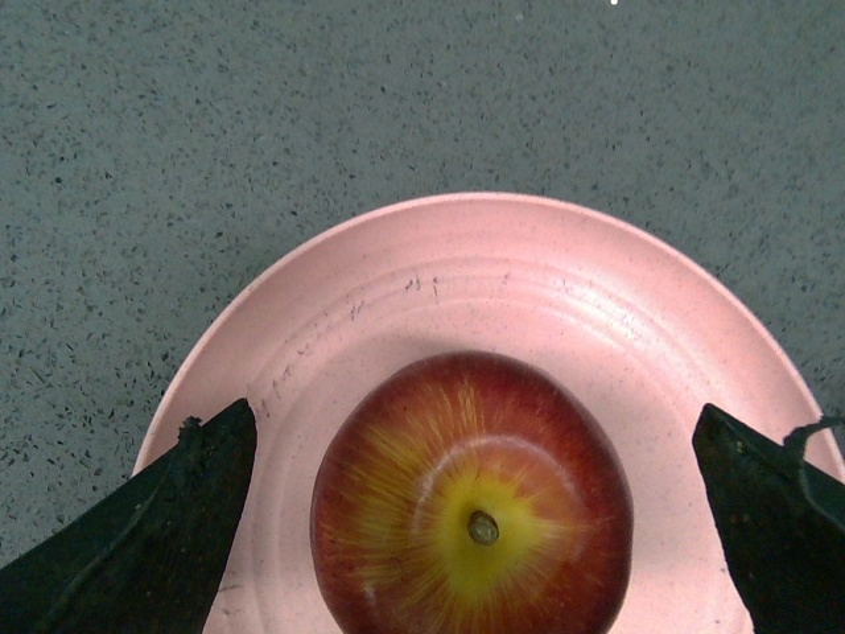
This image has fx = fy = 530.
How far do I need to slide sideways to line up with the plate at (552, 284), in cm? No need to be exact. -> Right: 4 cm
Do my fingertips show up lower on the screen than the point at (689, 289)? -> Yes
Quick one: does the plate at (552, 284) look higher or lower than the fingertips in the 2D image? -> Higher
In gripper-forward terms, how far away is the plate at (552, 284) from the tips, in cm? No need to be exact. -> 10 cm
